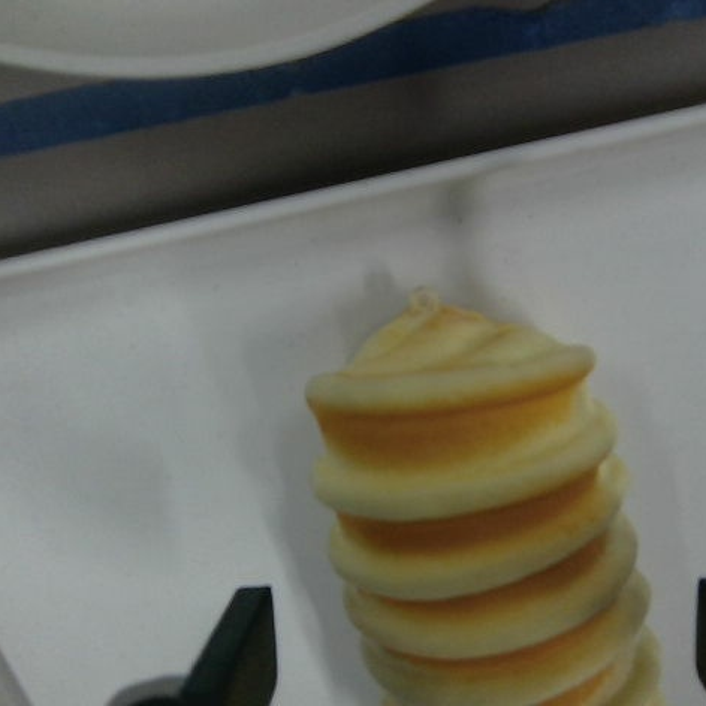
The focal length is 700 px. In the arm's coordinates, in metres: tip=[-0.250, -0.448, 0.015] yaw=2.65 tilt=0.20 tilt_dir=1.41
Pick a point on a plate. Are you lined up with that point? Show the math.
Plate: pixel (86, 32)
Going straight down, the gripper lands at: (480, 597)
Offset right in the image: about -0.067 m
Offset up in the image: about 0.119 m
Image right, in the arm's axes = (cos(yaw), sin(yaw)) = (cos(2.65), sin(2.65)) = (-0.882, 0.472)
Image up, in the arm's axes = (-sin(yaw), cos(yaw)) = (-0.472, -0.882)
Move = offset right * image right + offset up * image up = -0.067 * (-0.882, 0.472) + 0.119 * (-0.472, -0.882) = (0.003, -0.137) m
Target = tip + move = (-0.250, -0.448) + (0.003, -0.137) = (-0.247, -0.585) m
Distance to move = sqrt(0.003^2 + (-0.137)^2) = 0.137 m
Lined up (within 0.02 m)? 0.137 >= 0.02, so no
